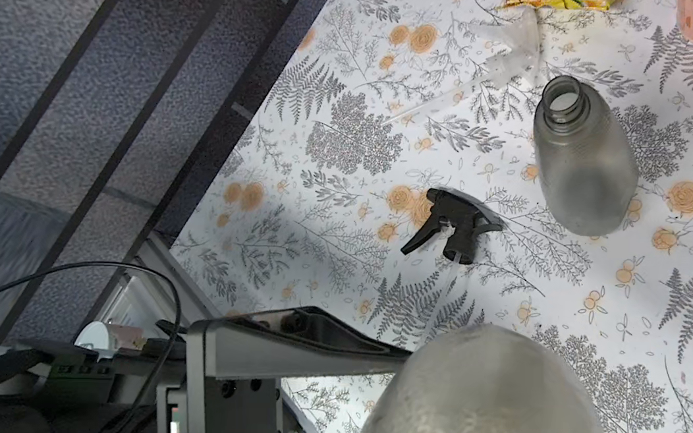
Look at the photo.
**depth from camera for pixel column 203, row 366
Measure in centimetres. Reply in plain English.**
19.4 centimetres from the camera.

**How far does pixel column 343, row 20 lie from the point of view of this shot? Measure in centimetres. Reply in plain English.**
It's about 66.9 centimetres away.

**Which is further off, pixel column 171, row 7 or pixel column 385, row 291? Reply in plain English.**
Pixel column 171, row 7 is the farther one.

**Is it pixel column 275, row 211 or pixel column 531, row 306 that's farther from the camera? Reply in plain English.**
Looks like pixel column 275, row 211.

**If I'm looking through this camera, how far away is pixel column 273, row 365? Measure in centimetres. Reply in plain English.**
I'd estimate 19.4 centimetres.

